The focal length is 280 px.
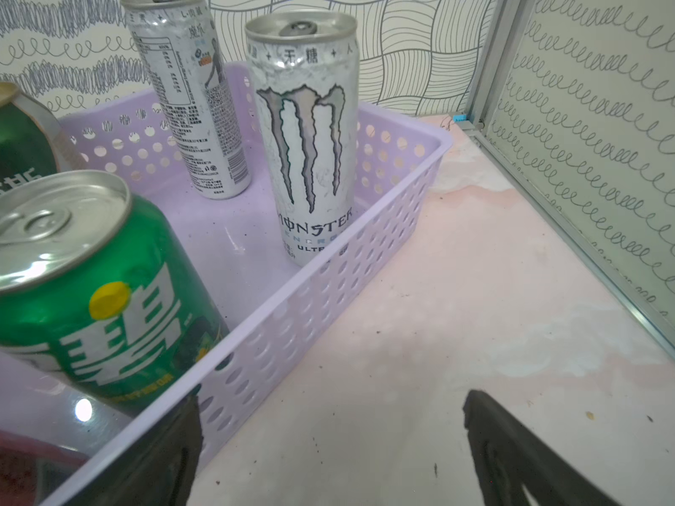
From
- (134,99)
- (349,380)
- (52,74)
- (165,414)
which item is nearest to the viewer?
(165,414)

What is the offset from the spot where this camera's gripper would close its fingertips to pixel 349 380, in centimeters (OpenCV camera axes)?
(0.9, 2.4, 7.9)

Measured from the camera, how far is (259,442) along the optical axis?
155 mm

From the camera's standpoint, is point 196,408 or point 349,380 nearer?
point 196,408

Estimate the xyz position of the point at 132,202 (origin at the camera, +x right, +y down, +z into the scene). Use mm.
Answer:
(-76, -18, 102)

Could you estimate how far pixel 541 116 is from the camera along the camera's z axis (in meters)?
0.350

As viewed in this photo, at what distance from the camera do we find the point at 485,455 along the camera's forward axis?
85mm

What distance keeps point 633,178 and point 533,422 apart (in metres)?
0.244

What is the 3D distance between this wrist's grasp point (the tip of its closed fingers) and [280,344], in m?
0.053

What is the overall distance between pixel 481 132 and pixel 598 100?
0.427 ft

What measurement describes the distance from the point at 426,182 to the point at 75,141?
281mm

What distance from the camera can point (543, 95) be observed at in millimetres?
344

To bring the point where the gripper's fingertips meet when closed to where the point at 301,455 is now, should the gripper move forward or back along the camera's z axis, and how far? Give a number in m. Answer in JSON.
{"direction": "forward", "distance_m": 0.055}

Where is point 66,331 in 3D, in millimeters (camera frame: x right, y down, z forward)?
(-84, 23, 86)

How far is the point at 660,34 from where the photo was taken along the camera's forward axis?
23.1 centimetres

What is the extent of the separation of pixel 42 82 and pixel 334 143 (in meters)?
0.420

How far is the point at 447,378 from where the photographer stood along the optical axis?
17.6 cm

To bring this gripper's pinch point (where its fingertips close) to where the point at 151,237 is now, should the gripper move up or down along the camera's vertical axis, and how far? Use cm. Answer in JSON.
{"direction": "up", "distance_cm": 5.4}

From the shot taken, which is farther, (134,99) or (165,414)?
(134,99)

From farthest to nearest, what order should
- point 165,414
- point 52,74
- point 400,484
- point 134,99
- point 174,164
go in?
point 52,74
point 174,164
point 134,99
point 400,484
point 165,414

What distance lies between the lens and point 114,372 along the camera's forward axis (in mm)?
104

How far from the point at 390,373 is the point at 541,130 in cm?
35.2

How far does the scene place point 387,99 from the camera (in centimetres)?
41.7

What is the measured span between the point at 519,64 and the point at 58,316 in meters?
0.500

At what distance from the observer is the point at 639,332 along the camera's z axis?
0.644 feet

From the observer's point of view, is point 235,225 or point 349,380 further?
point 235,225

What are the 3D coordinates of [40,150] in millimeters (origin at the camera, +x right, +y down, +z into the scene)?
(-181, -58, 166)
